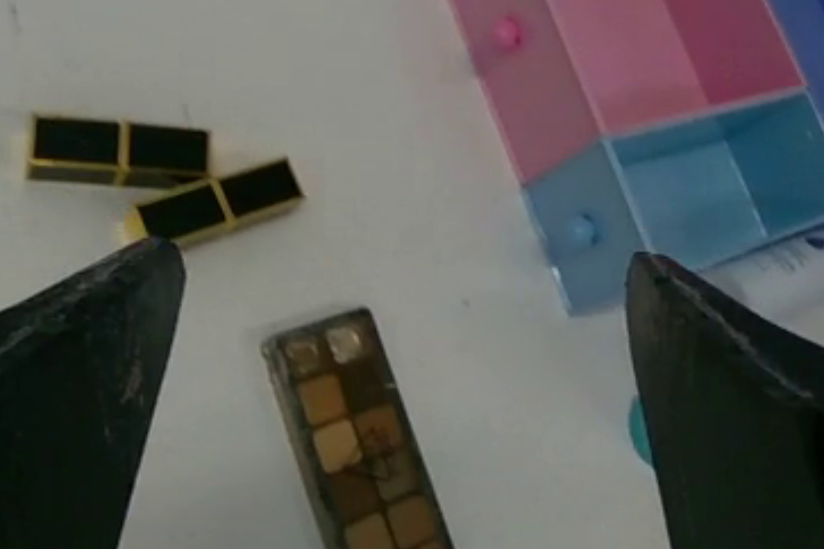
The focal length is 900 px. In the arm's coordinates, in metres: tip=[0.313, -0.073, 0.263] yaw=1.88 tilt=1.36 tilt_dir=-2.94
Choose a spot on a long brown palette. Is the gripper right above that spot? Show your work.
Long brown palette: at (366, 497)
Spot straight below the gripper: (129, 453)
Offset right in the picture ≈ 0.100 m
Offset up in the picture ≈ -0.011 m
Picture right, in the arm's axes = (cos(yaw), sin(yaw)) = (cos(1.88), sin(1.88)) = (-0.304, 0.953)
Picture up, in the arm's axes = (-sin(yaw), cos(yaw)) = (-0.953, -0.304)
Move = offset right × picture right + offset up × picture up = 0.100 × (-0.304, 0.953) + (-0.011) × (-0.953, -0.304) = (-0.020, 0.099) m
Goal = tip + move = (0.313, -0.073) + (-0.020, 0.099) = (0.293, 0.026) m
Length of the move = √((-0.020)² + 0.099²) = 0.101 m
Lined up (within 0.02 m)? 0.101 ≥ 0.02, so no
